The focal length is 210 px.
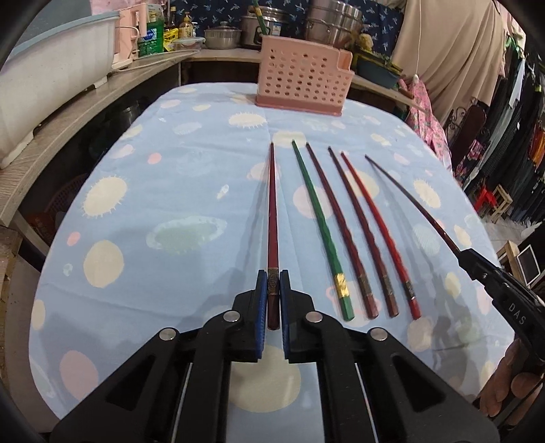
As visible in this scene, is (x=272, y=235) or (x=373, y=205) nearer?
(x=272, y=235)

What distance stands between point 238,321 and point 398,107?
117.9 centimetres

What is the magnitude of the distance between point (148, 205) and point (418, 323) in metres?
0.288

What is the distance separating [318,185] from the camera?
23.5cm

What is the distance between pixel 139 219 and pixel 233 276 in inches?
4.29

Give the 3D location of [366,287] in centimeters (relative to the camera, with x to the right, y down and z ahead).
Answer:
(7.9, 5.6, 16.0)

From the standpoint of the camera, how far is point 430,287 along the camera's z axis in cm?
17.0

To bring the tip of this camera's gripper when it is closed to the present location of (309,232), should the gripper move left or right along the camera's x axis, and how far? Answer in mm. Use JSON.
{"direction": "right", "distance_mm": 34}

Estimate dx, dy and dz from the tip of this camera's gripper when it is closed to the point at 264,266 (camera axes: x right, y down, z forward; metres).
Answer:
(-0.007, 0.002, 0.035)

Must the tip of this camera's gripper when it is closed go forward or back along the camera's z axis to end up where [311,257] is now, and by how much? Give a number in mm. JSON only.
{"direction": "forward", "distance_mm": 46}

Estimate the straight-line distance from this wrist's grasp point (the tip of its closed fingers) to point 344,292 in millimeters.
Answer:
67

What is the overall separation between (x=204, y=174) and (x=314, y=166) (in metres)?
0.135

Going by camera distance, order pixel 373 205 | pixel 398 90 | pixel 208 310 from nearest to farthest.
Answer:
1. pixel 208 310
2. pixel 373 205
3. pixel 398 90

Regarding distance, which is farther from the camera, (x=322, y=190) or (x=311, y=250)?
(x=322, y=190)

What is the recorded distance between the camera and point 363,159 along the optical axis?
11.43 inches

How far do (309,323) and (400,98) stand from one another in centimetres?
100.8

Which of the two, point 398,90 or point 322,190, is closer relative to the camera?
point 322,190

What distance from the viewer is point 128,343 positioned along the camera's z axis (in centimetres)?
10.7

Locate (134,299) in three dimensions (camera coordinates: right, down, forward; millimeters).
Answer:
(-108, 61, 129)

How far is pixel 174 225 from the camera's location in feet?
0.578

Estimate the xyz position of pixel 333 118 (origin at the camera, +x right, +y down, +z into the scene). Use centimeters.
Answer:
(12.3, -20.8, 37.7)

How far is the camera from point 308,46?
0.266 metres

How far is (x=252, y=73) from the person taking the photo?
72.6cm

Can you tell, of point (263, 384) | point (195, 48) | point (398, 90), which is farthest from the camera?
point (398, 90)

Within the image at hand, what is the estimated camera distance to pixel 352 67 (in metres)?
0.780

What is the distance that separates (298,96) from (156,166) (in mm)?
288

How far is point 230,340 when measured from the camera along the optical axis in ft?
0.217
